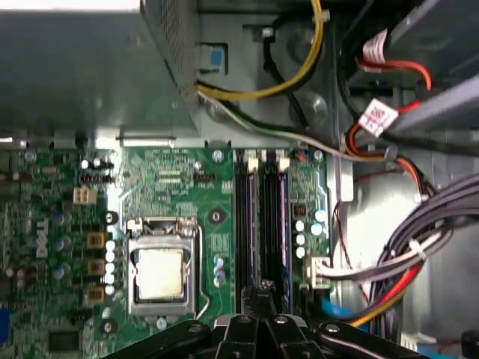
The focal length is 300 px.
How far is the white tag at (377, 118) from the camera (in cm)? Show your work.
Real span ≈ 1.4 cm
Edge pixels: (366, 110), (389, 126)
Span in pixels = sqrt((389 - 366)^2 + (126 - 110)^2) = 28 px
Depth = focal length * real span / span in pixels = 300 * 1.4 / 28 = 15.0 cm
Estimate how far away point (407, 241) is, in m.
0.166
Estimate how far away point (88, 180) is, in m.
0.207
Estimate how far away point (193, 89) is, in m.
0.184
